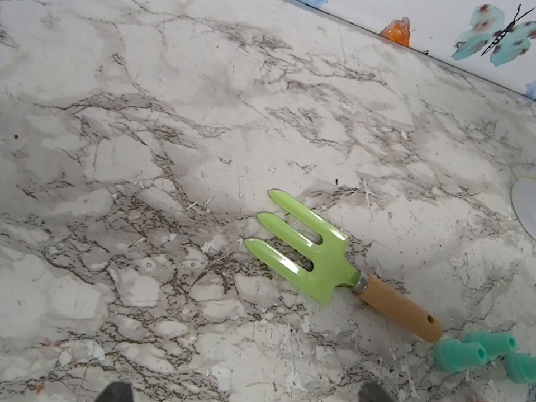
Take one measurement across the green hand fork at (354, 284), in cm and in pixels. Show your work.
Actual size: about 19.0 cm
Endpoints: (257, 214), (435, 342)
Apparent size = sqrt((435 - 257)^2 + (342 - 214)^2) = 219 px
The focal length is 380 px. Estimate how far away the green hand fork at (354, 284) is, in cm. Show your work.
Distance from the camera = focal length * actual size / apparent size = 380 * 19.0 / 219 = 33.0 cm
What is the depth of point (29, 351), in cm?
23.2
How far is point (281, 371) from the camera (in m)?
0.290
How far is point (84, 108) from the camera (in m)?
0.305
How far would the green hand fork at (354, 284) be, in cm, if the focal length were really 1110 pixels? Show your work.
Distance from the camera = focal length * actual size / apparent size = 1110 * 19.0 / 219 = 96.3 cm
